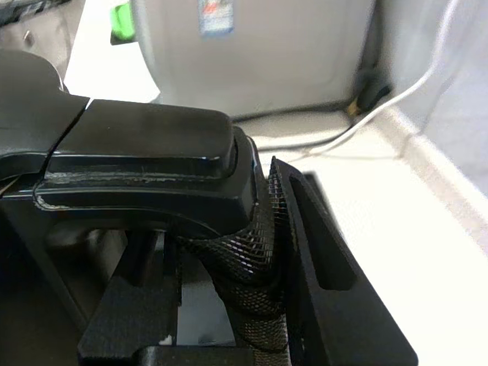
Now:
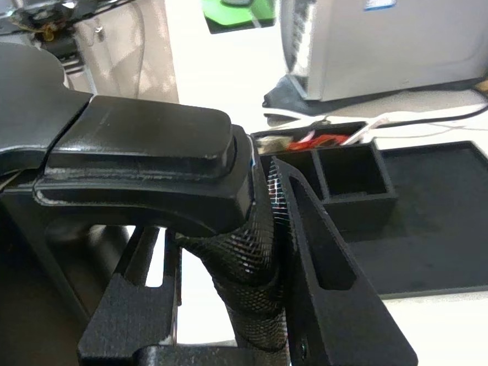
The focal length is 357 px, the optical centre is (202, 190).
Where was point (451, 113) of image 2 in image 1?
[310, 139]
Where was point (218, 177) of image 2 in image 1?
on the gripper
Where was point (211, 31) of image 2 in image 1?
[112, 42]
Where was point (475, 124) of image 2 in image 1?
[334, 151]
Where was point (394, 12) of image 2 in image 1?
[234, 36]
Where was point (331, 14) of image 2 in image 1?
[161, 40]
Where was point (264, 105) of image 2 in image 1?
hidden
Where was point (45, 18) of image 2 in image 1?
out of view
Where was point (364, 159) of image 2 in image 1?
hidden
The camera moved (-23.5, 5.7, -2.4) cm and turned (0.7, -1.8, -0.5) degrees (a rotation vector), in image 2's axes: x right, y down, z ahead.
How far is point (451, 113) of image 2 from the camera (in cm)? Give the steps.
Match in image 1: (310, 139)
Lens distortion: small
Without the rotation = (310, 139) rotated by (-0.7, 1.8, 0.5) degrees = (323, 144)
Disparity in x = 323 - 451 = -128 px
Pixels from centre = 323 - 202 = 121 px
Depth = (focal length * move right - pixels from centre * move ahead) / disparity = (357 * (-23.5) - 121 * (-2.4)) / (-128) = (-8389.5 - (-290.4)) / (-128) = -8099.1 / (-128) = 63.3 cm
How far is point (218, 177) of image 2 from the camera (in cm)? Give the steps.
Match in image 1: it moves with the camera, so can't triangulate
Estimated depth ~ 7.9 cm
